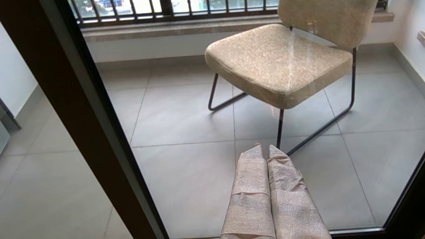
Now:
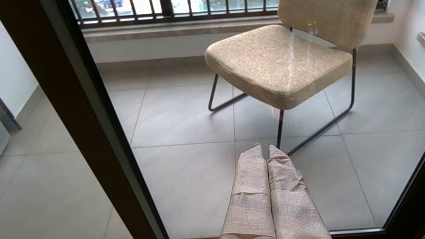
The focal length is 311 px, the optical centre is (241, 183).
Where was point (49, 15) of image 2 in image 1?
[48, 15]
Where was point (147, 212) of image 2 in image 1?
[147, 211]
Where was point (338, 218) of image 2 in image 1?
[338, 217]
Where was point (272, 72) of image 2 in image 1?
[272, 71]
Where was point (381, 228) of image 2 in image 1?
[381, 228]
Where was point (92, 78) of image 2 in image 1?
[92, 78]
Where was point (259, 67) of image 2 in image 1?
[259, 66]
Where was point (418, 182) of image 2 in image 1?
[418, 182]
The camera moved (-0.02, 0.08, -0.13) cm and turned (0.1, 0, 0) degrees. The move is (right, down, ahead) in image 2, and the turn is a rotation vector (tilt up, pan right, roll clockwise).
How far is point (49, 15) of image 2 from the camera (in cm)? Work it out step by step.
Match in image 1: (48, 15)
Lens distortion: too large to triangulate
Estimated depth ≈ 53.6 cm
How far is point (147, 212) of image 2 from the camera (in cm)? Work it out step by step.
Match in image 1: (147, 211)
Lens distortion: small
Corrected for the turn = (147, 211) rotated by (-0.1, 0, 0) degrees = (147, 212)
Disparity in x = 147 - 147 = 0 px, too small to triangulate
Estimated depth ≈ 102.2 cm
